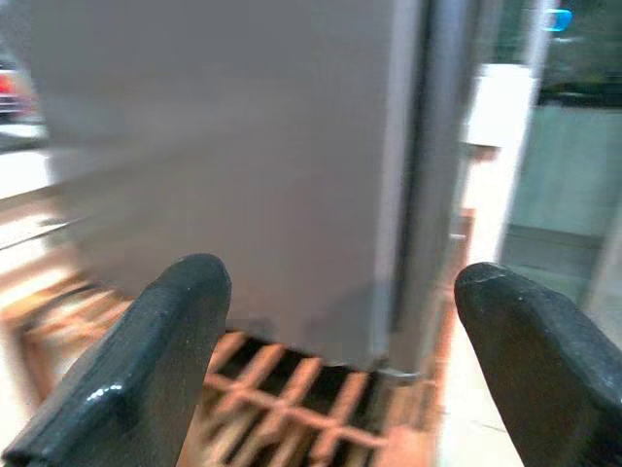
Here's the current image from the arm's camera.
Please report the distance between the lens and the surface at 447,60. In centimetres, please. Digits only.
23.8
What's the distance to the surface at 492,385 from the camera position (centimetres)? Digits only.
8.8
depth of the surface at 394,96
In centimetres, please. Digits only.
25.7
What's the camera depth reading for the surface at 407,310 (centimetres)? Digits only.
32.8
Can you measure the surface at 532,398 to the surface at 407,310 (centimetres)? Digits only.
26.1
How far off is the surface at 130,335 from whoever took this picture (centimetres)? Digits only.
6.3
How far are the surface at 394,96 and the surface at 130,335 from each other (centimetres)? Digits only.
23.5
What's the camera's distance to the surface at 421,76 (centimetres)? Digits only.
24.7
